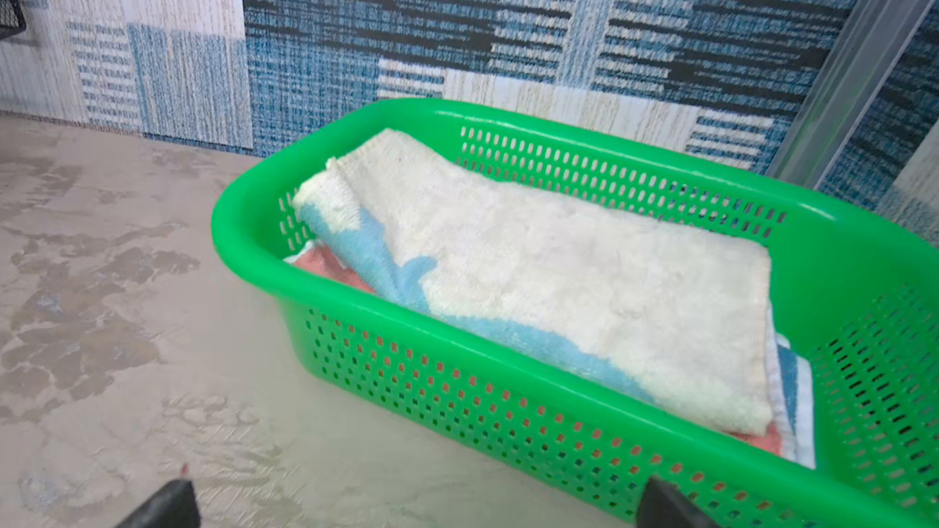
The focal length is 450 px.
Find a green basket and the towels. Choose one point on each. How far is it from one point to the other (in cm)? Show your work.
Green basket: at (477, 403), depth ≈ 20.1 cm
Towels: at (548, 276), depth ≈ 25.2 cm
Difference across the image ≈ 6.8 cm
Depth difference = 25.2 - 20.1 = 5.1 cm
Distance = √(difference across the image² + depth difference²) = √(6.8² + 5.1²) = 8.5 cm
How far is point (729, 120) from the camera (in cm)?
45.0
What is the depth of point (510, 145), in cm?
37.6
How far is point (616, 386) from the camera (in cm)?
20.6
